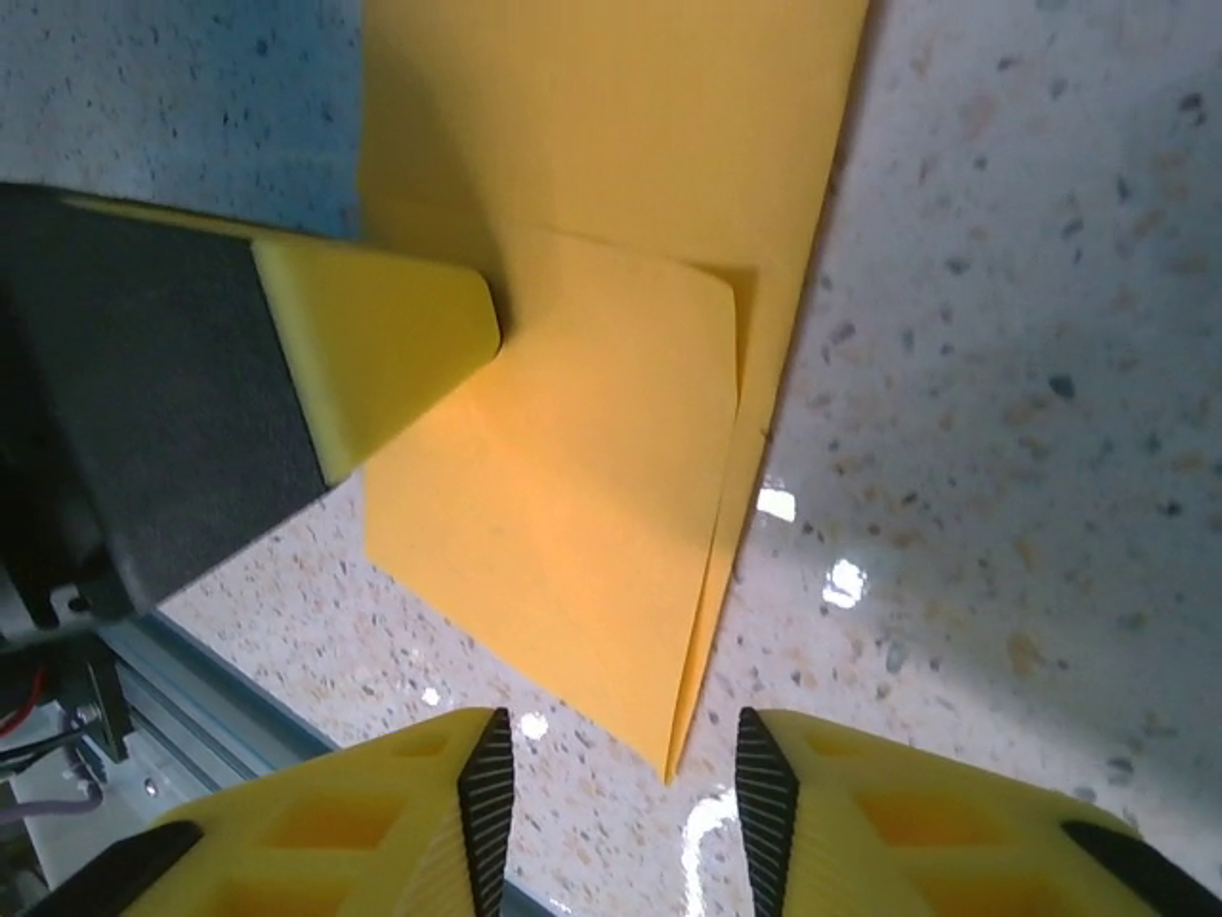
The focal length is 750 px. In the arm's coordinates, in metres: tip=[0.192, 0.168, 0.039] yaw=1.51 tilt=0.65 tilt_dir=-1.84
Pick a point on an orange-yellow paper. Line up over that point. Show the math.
Orange-yellow paper: at (621, 157)
Where the gripper would land: (754, 624)
Offset right in the image ~ -0.024 m
Offset up in the image ~ 0.070 m
Image right, in the arm's axes = (cos(yaw), sin(yaw)) = (cos(1.51), sin(1.51)) = (0.061, 0.998)
Image up, in the arm's axes = (-sin(yaw), cos(yaw)) = (-0.998, 0.061)
Move = offset right * image right + offset up * image up = -0.024 * (0.061, 0.998) + 0.070 * (-0.998, 0.061) = (-0.071, -0.020) m
Goal = tip + move = (0.192, 0.168) + (-0.071, -0.020) = (0.121, 0.148) m
Distance to move = sqrt((-0.071)**2 + (-0.020)**2) = 0.074 m
Lined up before the move (within 0.02 m)? 0.074 >= 0.02, so no
